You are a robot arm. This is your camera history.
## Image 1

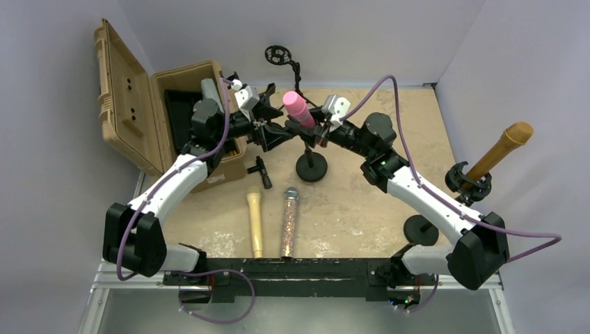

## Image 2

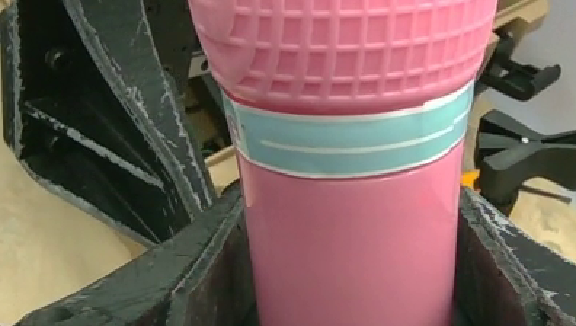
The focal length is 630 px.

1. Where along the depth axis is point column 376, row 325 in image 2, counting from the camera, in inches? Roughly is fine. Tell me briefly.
Depth: 4 in.
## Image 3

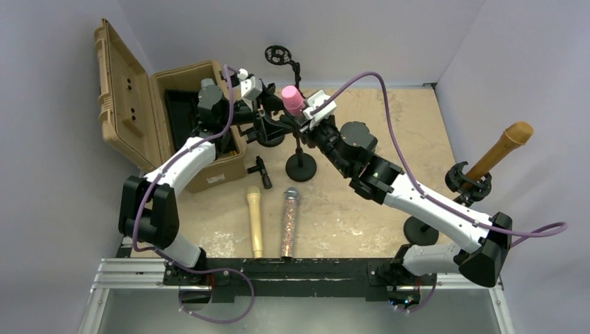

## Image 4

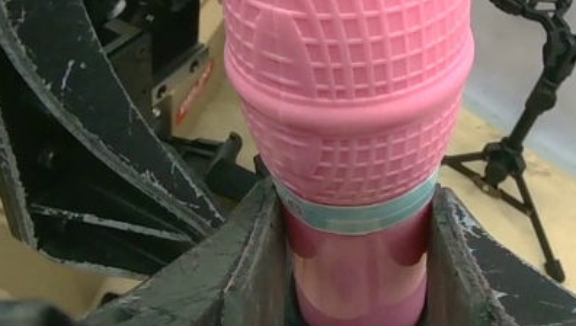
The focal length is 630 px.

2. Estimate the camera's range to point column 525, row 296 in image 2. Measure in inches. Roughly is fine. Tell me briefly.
I'd estimate 3 in.
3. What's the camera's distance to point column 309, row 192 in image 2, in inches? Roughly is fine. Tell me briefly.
3 in.
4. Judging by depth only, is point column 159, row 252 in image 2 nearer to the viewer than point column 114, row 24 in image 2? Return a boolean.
True
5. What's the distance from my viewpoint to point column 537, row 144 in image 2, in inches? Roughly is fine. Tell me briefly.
Somewhere near 14 in.
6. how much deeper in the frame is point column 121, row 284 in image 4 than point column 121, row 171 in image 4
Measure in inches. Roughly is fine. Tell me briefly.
That's about 14 in.
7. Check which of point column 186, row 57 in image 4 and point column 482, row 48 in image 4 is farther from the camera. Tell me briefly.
Point column 482, row 48 in image 4 is further.
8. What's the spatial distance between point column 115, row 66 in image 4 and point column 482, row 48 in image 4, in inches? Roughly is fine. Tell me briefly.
Somewhere around 21 in.
